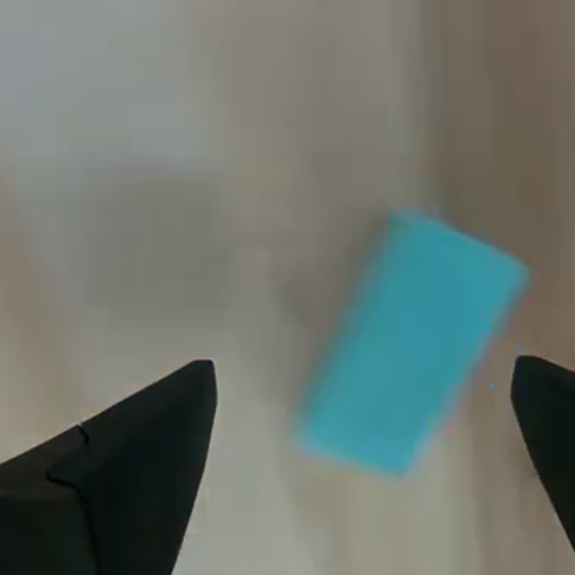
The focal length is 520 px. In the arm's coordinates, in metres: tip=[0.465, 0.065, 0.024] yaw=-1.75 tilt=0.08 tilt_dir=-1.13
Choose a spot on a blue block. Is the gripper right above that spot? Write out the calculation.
Blue block: at (408, 345)
Spot straight below the gripper: (355, 353)
Gap right in the image ≈ 0.013 m
Gap up in the image ≈ 0.002 m
Image right, in the arm's axes = (cos(yaw), sin(yaw)) = (cos(-1.75), sin(-1.75)) = (-0.178, -0.984)
Image up, in the arm's axes = (-sin(yaw), cos(yaw)) = (0.984, -0.178)
Move = gap right · image right + gap up · image up = 0.013 · (-0.178, -0.984) + 0.002 · (0.984, -0.178) = (0.000, -0.013) m
Target = tip + move = (0.465, 0.065) + (0.000, -0.013) = (0.465, 0.052) m
Length of the move = √(0.000² + (-0.013)²) = 0.013 m
Lined up (within 0.02 m)? 0.013 < 0.02, so yes
